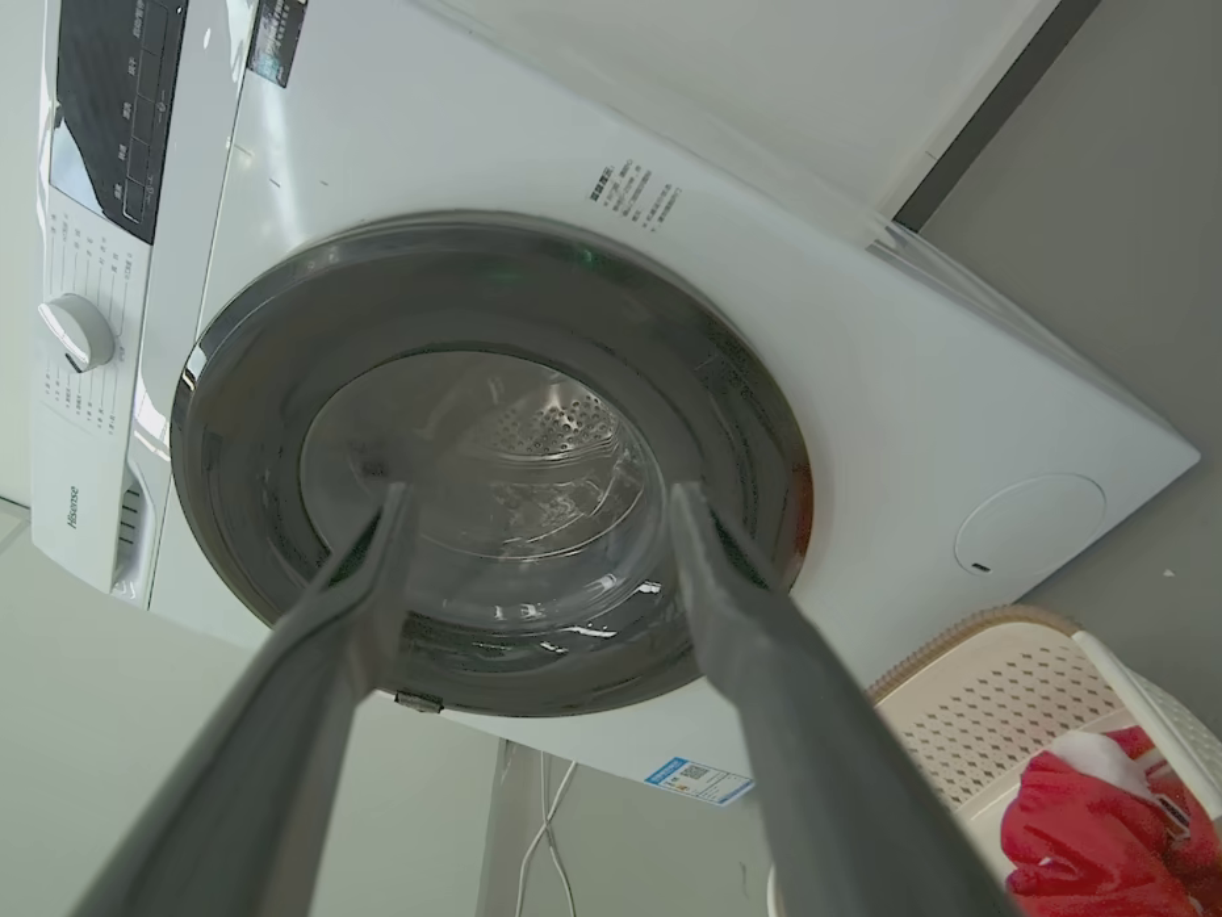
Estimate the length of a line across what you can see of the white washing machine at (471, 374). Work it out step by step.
Actual size ≈ 82.8 cm
Edge pixels: (42, 230), (1051, 570)
Apparent size = √((1051 - 42)² + (570 - 230)²) = 1065 px
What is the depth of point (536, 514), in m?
0.604
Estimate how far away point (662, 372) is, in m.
0.412
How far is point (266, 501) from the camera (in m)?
0.528
